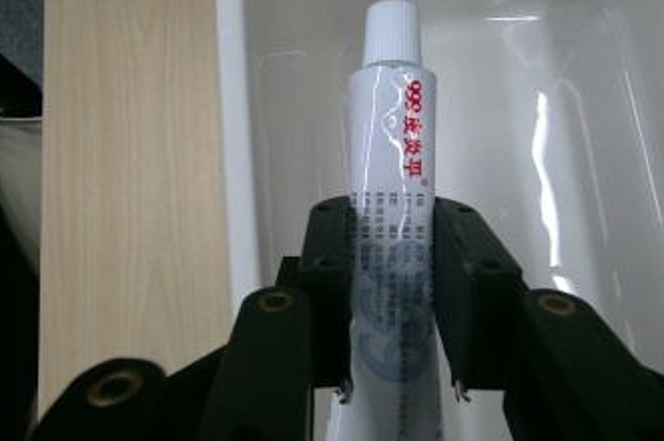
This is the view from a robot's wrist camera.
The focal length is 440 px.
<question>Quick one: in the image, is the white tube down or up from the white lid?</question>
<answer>Down.</answer>
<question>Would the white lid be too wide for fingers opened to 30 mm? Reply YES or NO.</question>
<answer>NO.</answer>
